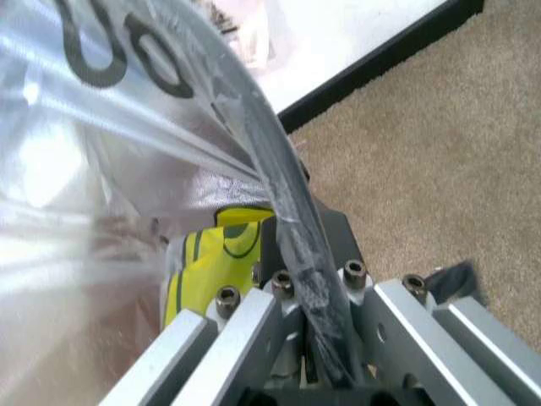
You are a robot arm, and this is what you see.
Along the camera's viewing axis, pixel <408, 324> is 6.8 cm out.
From the viewpoint of this photo, pixel <494, 242> is 37.3 cm away.
In this image, the depth of pixel <319, 63> is roughly 48.3 cm.
The estimated depth of pixel <344, 41> from the camera is 46.8 cm.
Between pixel <394, 200> and pixel <362, 88>, the one closer to the camera is pixel <394, 200>.
Looking through the camera, pixel <401, 141> is about 47.2 cm away.
The vector from pixel <319, 63> to pixel <362, 88> has a length of 10.8 cm.
